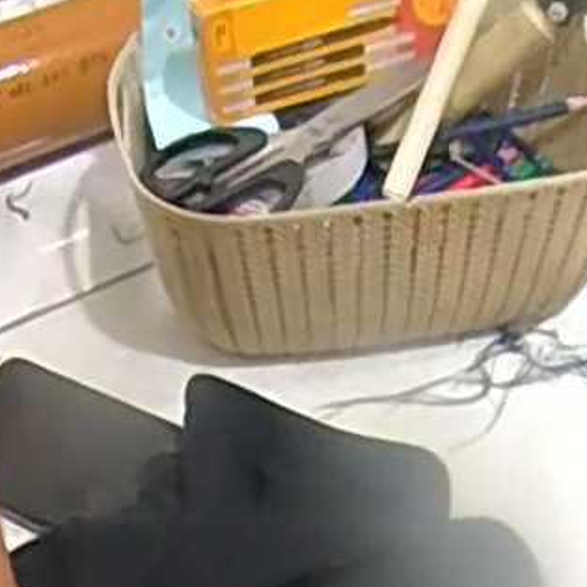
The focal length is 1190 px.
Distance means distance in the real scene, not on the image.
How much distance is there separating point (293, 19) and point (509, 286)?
0.576 feet

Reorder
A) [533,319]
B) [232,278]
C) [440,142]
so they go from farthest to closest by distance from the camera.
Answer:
[440,142] → [533,319] → [232,278]

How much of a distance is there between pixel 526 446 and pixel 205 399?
19.2 cm

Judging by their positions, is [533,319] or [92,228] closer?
[533,319]

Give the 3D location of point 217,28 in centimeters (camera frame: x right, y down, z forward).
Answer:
(-3.8, -13.3, 59.3)

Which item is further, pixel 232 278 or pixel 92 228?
pixel 92 228

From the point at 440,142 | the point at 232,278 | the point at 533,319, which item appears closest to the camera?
the point at 232,278

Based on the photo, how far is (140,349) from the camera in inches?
24.30

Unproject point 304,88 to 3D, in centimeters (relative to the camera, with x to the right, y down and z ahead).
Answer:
(0.6, -11.0, 63.8)

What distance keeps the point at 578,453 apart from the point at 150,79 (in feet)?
0.975

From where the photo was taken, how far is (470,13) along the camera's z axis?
647 millimetres

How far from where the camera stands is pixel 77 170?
72.5 centimetres

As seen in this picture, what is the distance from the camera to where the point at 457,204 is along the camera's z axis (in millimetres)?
532

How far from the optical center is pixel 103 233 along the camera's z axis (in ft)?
2.238

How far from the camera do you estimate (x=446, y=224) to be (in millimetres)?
544

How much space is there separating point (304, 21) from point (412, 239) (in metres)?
0.144

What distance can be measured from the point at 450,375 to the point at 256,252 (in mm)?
126

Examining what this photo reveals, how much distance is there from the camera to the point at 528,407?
23.03 inches

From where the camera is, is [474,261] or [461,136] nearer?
[474,261]

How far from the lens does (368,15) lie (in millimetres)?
625

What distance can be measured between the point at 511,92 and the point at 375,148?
0.078 metres

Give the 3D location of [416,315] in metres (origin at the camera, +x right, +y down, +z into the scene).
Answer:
(0.061, 0.011, 0.597)

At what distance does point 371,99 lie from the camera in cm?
64.2
